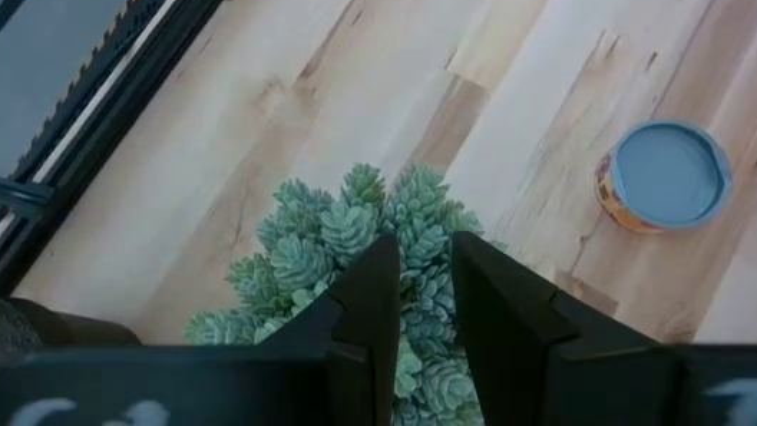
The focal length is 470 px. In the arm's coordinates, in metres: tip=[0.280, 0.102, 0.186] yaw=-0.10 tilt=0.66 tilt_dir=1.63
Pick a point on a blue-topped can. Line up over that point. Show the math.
Blue-topped can: pixel (665, 168)
Going straight down, the gripper lands at: (431, 280)
Offset right in the picture ≈ 0.138 m
Offset up in the picture ≈ 0.069 m
Picture right, in the arm's axes = (cos(yaw), sin(yaw)) = (cos(-0.10), sin(-0.10)) = (0.995, -0.100)
Picture up, in the arm's axes = (-sin(yaw), cos(yaw)) = (0.100, 0.995)
Move = offset right * picture right + offset up * picture up = 0.138 * (0.995, -0.100) + 0.069 * (0.100, 0.995) = (0.144, 0.055) m
Goal = tip + move = (0.280, 0.102) + (0.144, 0.055) = (0.424, 0.157) m
Length of the move = sqrt(0.144^2 + 0.055^2) = 0.154 m
Lined up already (within 0.02 m)? 0.154 >= 0.02, so no
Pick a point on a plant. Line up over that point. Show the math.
Plant: pixel (321, 227)
Going straight down, the gripper lands at: (431, 280)
Offset right in the picture ≈ -0.042 m
Offset up in the picture ≈ 0.019 m
Picture right, in the arm's axes = (cos(yaw), sin(yaw)) = (cos(-0.10), sin(-0.10)) = (0.995, -0.100)
Picture up, in the arm's axes = (-sin(yaw), cos(yaw)) = (0.100, 0.995)
Move = offset right * picture right + offset up * picture up = -0.042 * (0.995, -0.100) + 0.019 * (0.100, 0.995) = (-0.040, 0.023) m
Goal = tip + move = (0.280, 0.102) + (-0.040, 0.023) = (0.240, 0.125) m
Length of the move = sqrt((-0.040)^2 + 0.023^2) = 0.046 m
Lined up already (within 0.02 m)? 0.046 >= 0.02, so no
